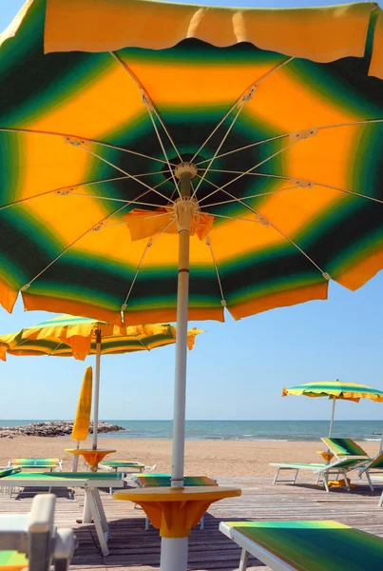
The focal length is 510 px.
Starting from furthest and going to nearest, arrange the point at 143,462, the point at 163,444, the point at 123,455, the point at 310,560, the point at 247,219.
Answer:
the point at 163,444
the point at 123,455
the point at 143,462
the point at 247,219
the point at 310,560

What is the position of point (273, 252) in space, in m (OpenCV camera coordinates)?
(0.60, -0.24, 3.73)

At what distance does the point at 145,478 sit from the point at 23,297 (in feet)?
7.43

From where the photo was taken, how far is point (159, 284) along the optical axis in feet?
13.0

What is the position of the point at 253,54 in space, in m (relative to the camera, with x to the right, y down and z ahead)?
(0.25, -0.95, 2.08)

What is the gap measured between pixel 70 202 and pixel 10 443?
2809 centimetres

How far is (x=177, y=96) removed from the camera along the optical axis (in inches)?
94.3

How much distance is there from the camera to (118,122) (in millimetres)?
2617

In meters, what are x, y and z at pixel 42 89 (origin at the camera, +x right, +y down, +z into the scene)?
(-0.65, -0.85, 2.21)

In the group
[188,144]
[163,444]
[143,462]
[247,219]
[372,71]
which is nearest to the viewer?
[372,71]

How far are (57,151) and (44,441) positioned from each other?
1207 inches

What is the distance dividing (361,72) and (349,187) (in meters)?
1.00

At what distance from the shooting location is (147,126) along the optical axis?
105 inches

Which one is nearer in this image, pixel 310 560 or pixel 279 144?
pixel 310 560

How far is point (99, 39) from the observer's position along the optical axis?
162 centimetres

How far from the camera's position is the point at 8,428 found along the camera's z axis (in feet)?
158

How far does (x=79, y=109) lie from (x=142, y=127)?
36 cm

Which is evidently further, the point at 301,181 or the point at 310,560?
the point at 301,181

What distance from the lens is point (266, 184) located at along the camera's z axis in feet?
10.5

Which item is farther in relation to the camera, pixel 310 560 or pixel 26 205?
pixel 26 205

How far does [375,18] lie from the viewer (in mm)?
1698

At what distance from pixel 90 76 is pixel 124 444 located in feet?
95.7

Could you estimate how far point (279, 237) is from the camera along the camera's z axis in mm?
3635
